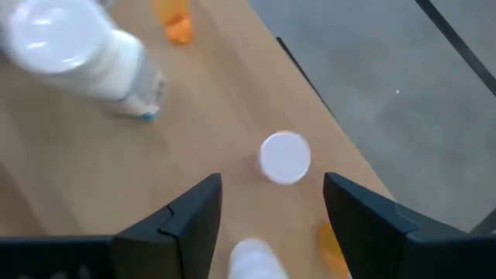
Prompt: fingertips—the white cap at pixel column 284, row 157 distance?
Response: Close to 0.022 metres.

